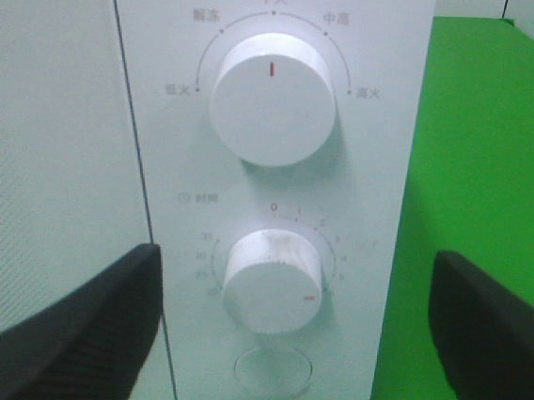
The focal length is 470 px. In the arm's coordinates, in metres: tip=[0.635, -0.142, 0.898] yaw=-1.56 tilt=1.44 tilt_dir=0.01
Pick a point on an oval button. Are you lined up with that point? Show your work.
Oval button: pixel (273, 375)
Spot straight below the gripper: below the image
Error right in the image ≈ -0.006 m
Error up in the image ≈ 0.053 m
Image right, in the arm's axes = (cos(yaw), sin(yaw)) = (cos(-1.56), sin(-1.56)) = (0.011, -1.000)
Image up, in the arm's axes = (-sin(yaw), cos(yaw)) = (1.000, 0.011)
Move = error right × image right + error up × image up = -0.006 × (0.011, -1.000) + 0.053 × (1.000, 0.011) = (0.053, 0.007) m
Target = tip + move = (0.635, -0.142) + (0.053, 0.007) = (0.688, -0.135) m
Length of the move = √(0.053² + 0.007²) = 0.053 m
Lined up (within 0.02 m)? 0.053 ≥ 0.02, so no
